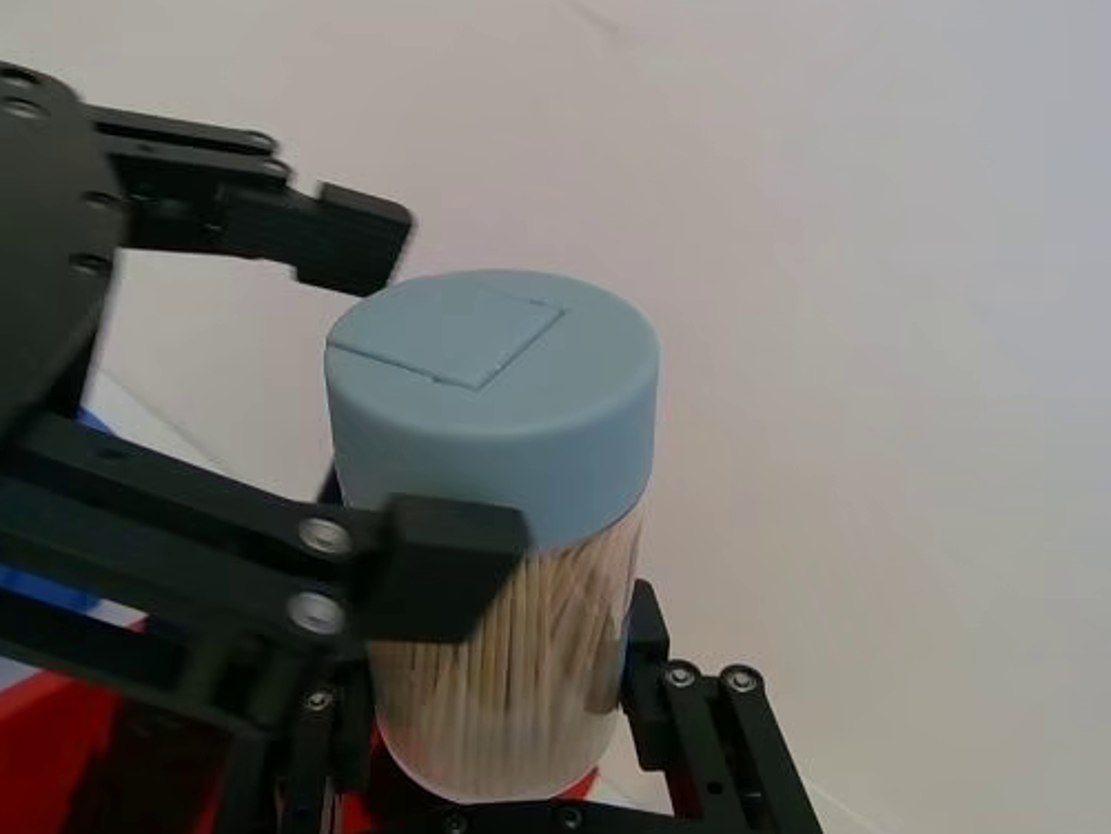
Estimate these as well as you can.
Give me the depth of the lid at (493, 384). Give it in cm.
=> 11.2
Tell me the width of the lid at (493, 384) in the real world. Give it in cm.
=> 4.4
